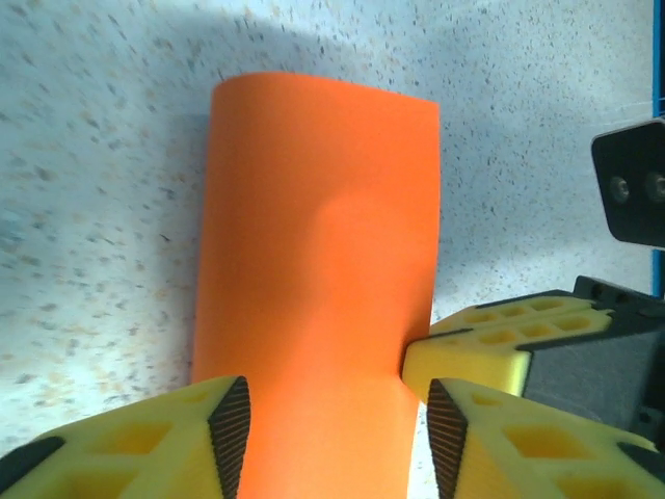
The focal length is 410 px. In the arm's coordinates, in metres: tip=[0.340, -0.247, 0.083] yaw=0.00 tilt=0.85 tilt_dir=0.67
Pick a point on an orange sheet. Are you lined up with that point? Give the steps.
Orange sheet: pixel (322, 207)
Where the gripper would land, going straight down: (261, 365)
Offset right in the picture ≈ 0.013 m
Offset up in the picture ≈ 0.046 m
Picture right, in the arm's axes = (cos(yaw), sin(yaw)) = (cos(0.00), sin(0.00)) = (1.000, 0.000)
Picture up, in the arm's axes = (-sin(yaw), cos(yaw)) = (0.000, 1.000)
Move = offset right · picture right + offset up · picture up = 0.013 · (1.000, 0.000) + 0.046 · (0.000, 1.000) = (0.013, 0.046) m
New position = tip + move = (0.340, -0.247) + (0.013, 0.046) = (0.353, -0.201) m
Length of the move = √(0.013² + 0.046²) = 0.048 m
Lined up (within 0.02 m)? 0.048 ≥ 0.02, so no
